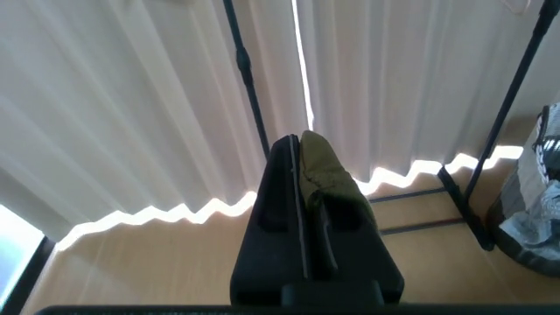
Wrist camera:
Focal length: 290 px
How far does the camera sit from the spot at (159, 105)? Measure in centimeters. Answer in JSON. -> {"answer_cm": 101.8}
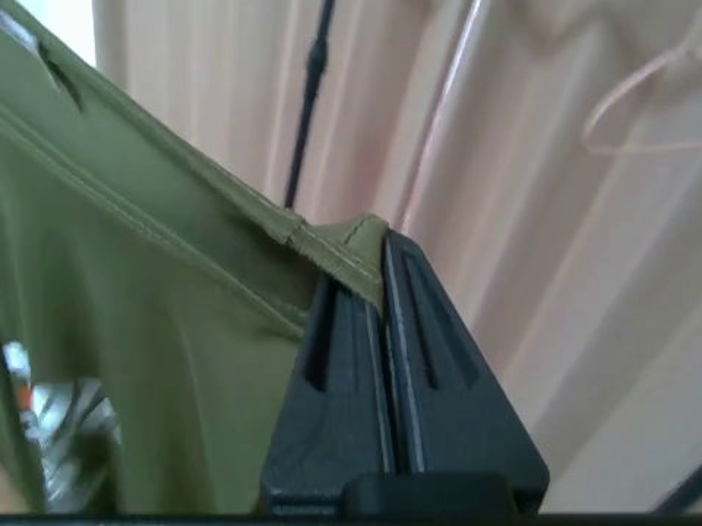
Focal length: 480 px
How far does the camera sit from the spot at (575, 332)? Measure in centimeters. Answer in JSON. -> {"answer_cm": 79.4}
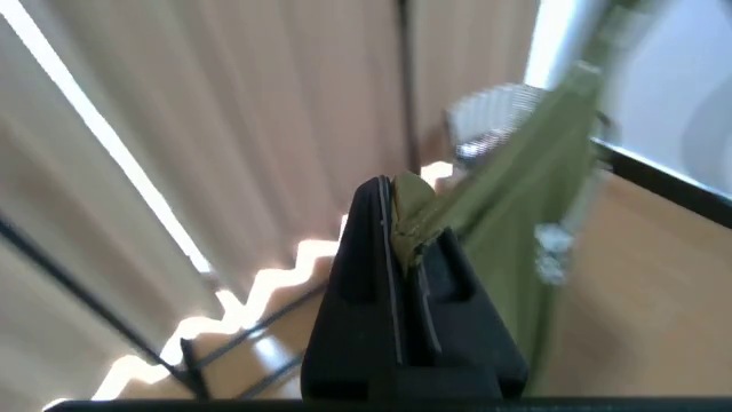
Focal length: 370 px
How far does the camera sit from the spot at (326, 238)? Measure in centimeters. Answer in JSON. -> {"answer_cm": 121.2}
